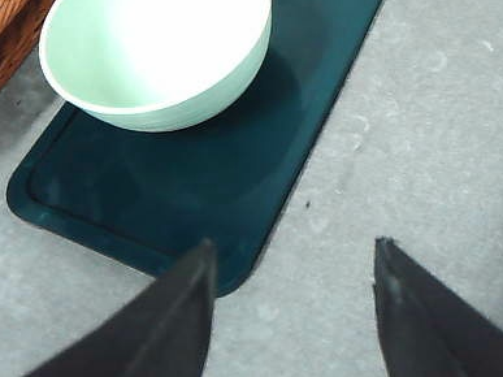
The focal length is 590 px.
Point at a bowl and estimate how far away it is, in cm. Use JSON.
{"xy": [155, 39], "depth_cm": 37.1}
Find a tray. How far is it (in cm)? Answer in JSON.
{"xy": [138, 198], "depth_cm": 33.5}
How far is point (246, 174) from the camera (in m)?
0.330
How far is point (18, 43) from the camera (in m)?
0.398
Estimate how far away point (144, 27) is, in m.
0.368
